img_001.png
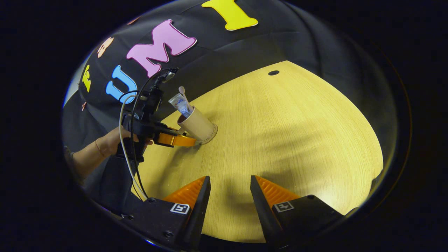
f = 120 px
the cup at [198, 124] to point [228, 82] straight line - 41.0 cm
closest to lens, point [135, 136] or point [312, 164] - point [312, 164]
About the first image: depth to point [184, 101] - 30.0 cm
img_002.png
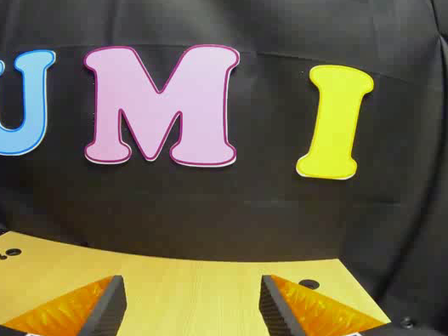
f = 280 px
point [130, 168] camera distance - 61.8 cm
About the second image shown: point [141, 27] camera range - 51.7 cm
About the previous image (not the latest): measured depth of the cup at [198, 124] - 32.8 cm
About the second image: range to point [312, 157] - 63.0 cm
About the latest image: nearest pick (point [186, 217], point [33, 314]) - point [33, 314]
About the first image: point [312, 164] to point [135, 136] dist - 39.4 cm
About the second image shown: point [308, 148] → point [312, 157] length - 2.7 cm
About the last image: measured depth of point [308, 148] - 63.2 cm
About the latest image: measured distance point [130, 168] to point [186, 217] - 19.7 cm
